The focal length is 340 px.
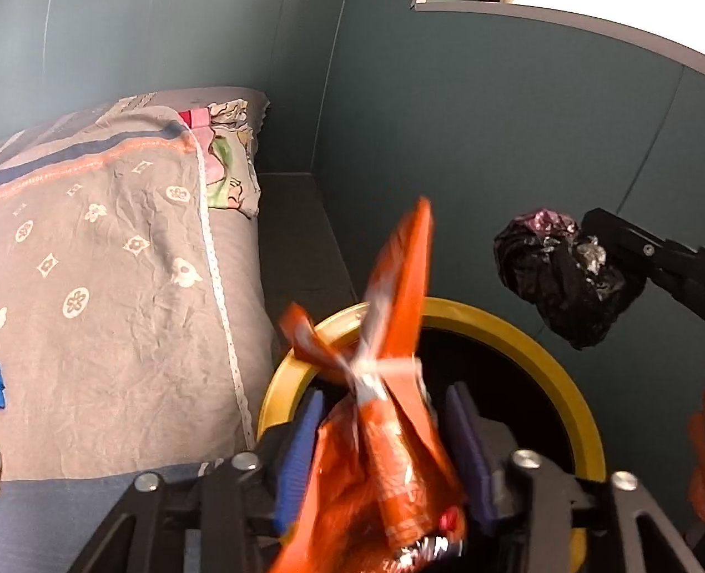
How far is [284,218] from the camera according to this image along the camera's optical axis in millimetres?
1393

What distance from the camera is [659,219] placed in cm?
22.1

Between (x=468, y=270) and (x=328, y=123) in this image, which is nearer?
(x=468, y=270)

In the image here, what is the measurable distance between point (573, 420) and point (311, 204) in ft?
4.628

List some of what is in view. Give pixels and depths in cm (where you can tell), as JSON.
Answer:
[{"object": "grey patterned blanket", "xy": [79, 276]}, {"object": "window ledge", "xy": [610, 29]}, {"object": "crumpled black plastic bag", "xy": [563, 276], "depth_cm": 12.5}, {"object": "orange snack wrapper", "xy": [385, 467], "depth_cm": 8.6}, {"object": "yellow-rimmed bin", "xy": [564, 381], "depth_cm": 26.0}]

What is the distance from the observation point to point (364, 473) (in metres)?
0.097

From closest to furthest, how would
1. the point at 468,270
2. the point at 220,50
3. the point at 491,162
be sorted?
the point at 491,162, the point at 468,270, the point at 220,50

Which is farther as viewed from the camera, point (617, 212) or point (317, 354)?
point (617, 212)

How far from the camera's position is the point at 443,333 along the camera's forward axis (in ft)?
1.011

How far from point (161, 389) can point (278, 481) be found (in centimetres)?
24.9

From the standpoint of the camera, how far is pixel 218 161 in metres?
0.588

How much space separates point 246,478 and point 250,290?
1.224ft

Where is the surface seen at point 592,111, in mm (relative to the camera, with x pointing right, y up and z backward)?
(261, 205, -276)

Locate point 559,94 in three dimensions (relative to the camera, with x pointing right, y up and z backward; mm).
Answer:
(246, 245, -316)

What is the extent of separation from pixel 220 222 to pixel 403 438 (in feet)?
1.515

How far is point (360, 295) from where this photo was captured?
1.064 m

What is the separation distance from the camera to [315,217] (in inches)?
55.94

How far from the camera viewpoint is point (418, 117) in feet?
2.194
